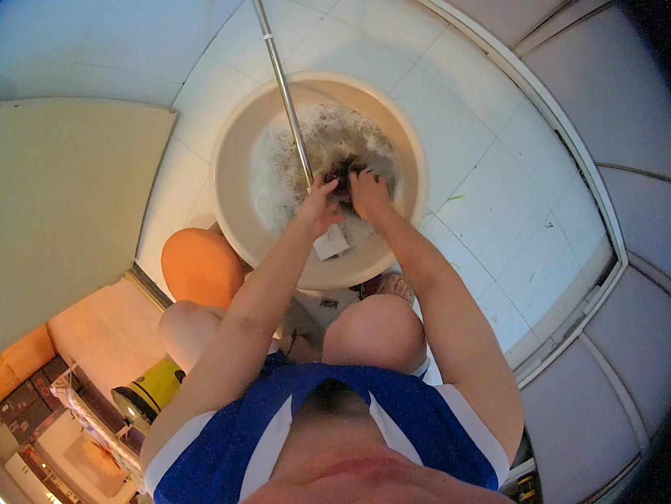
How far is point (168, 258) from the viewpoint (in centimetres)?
65.3

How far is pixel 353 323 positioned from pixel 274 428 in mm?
186

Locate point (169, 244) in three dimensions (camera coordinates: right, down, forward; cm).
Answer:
(-49.3, -2.3, 65.1)

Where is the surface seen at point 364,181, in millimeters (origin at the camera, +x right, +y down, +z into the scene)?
(70, -168, 597)

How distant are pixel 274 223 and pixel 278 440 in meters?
0.59

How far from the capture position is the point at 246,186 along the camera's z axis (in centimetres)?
69.5

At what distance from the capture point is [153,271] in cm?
95.6

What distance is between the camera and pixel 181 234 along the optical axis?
641 mm

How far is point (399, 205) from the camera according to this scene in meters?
0.61

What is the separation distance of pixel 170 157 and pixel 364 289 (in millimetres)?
811

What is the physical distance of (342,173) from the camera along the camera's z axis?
0.64 meters

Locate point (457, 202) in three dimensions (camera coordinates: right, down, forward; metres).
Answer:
(0.345, -0.136, 0.655)

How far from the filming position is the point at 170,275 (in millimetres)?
658

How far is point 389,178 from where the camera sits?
60.6 cm

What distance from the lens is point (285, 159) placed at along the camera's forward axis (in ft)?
2.09
